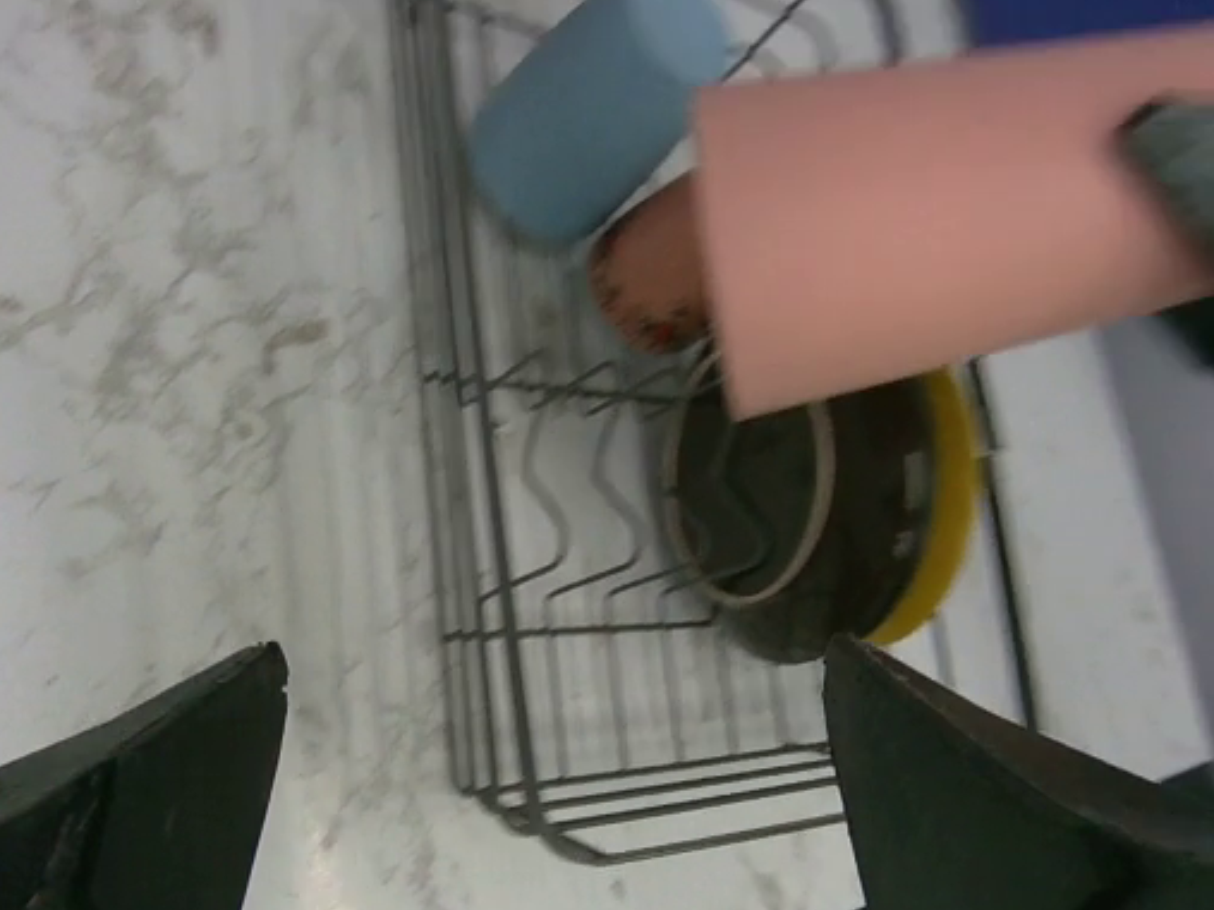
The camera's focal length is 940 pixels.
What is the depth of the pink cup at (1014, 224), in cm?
21.9
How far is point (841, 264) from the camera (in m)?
0.214
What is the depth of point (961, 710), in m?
0.110
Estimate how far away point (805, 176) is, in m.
0.213
